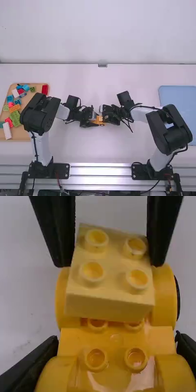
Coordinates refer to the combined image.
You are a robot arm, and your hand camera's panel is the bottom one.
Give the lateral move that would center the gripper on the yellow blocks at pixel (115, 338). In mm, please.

1 mm to the left.

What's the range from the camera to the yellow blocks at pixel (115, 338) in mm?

Approx. 83 mm.

